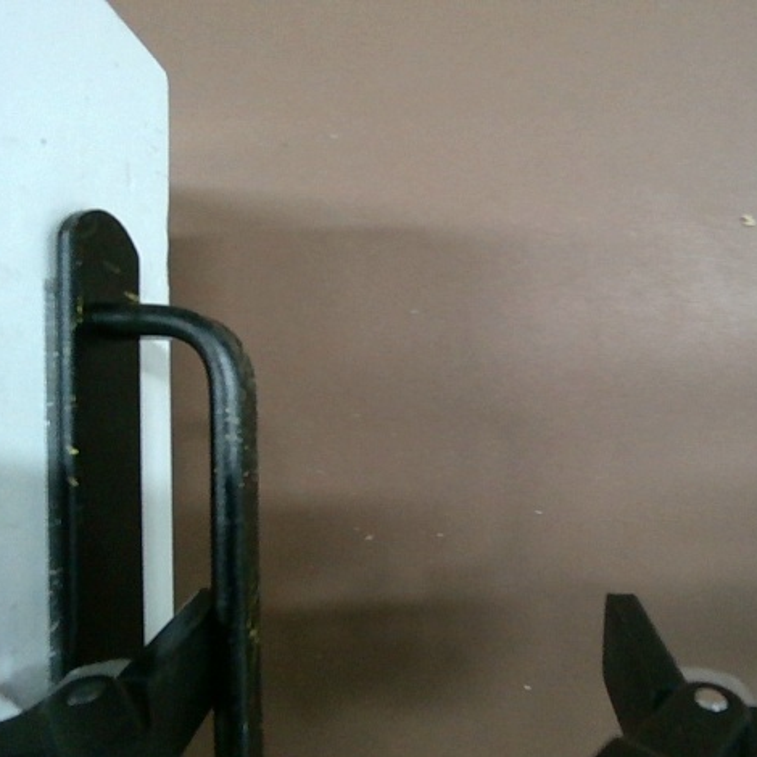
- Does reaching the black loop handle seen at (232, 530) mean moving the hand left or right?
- Left.
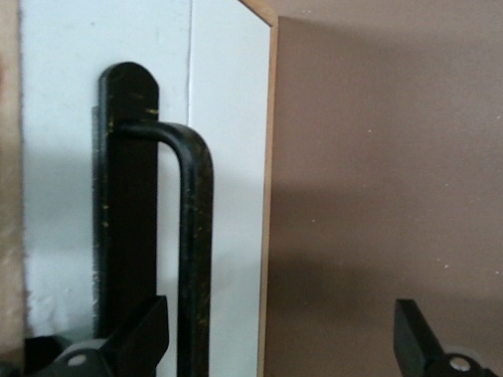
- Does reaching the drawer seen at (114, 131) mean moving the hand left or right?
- Left.
